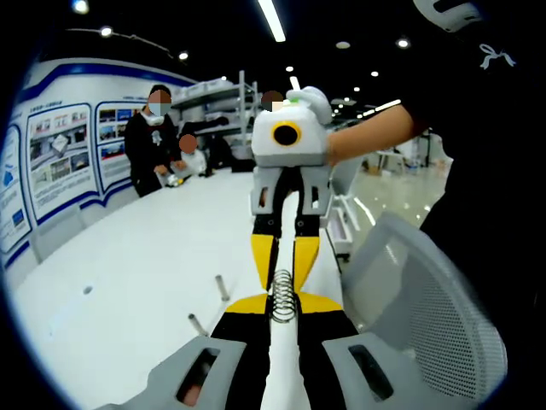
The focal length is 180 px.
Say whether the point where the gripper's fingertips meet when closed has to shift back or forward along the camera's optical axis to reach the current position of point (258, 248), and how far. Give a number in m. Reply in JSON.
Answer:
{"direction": "forward", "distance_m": 0.035}

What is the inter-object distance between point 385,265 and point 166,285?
0.433 meters

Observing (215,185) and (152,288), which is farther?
(215,185)

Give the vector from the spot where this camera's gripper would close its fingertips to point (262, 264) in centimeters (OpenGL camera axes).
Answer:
(-1.6, 1.3, -2.9)

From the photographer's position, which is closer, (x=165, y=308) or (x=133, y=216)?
(x=165, y=308)

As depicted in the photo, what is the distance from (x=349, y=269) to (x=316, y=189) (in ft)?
0.793

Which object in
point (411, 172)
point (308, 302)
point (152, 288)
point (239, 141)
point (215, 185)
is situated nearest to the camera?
point (308, 302)

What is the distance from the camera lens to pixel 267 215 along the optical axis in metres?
0.166

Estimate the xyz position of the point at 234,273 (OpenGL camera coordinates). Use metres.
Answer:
(-0.094, -0.140, -0.368)

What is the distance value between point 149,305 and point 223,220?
399 mm

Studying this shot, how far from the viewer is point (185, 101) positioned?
82.69 inches

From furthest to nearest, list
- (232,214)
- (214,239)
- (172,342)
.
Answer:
(232,214)
(214,239)
(172,342)

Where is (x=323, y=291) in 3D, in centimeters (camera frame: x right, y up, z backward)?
(8.8, -15.6, -31.1)

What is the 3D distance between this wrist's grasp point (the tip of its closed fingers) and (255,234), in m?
0.059

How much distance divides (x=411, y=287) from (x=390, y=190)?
375.1 cm

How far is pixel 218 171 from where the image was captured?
1.640m

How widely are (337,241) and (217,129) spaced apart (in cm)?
212.8

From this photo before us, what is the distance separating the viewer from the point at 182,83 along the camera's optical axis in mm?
2393

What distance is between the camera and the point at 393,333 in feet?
0.579

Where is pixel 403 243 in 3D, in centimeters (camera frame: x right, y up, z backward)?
(19.3, -5.2, -22.6)

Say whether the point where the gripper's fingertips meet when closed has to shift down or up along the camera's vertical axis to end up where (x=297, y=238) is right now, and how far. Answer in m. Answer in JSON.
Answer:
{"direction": "up", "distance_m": 0.034}

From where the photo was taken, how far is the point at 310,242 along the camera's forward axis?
145 millimetres

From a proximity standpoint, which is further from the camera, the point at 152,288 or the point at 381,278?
the point at 152,288

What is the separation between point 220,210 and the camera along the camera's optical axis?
71.5cm

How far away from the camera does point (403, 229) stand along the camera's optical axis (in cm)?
23.2

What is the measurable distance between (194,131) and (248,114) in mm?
819

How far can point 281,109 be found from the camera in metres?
0.147
